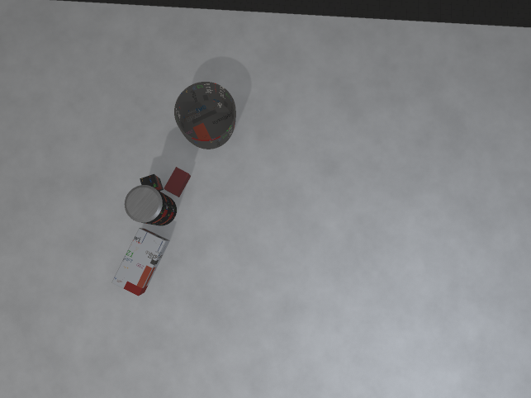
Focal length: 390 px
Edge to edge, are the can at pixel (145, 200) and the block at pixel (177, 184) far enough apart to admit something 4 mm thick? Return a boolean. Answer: true
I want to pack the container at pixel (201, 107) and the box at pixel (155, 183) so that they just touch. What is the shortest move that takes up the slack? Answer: approx. 80 mm
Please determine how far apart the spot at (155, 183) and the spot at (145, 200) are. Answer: approx. 91 mm
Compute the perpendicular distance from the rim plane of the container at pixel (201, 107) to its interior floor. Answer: approx. 69 mm
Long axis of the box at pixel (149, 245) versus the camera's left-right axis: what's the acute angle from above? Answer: approx. 65°
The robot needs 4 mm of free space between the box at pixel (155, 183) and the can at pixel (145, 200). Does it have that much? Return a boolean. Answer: true
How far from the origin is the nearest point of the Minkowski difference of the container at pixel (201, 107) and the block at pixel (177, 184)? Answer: approx. 48 mm
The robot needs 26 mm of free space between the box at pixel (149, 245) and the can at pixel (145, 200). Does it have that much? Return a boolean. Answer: false
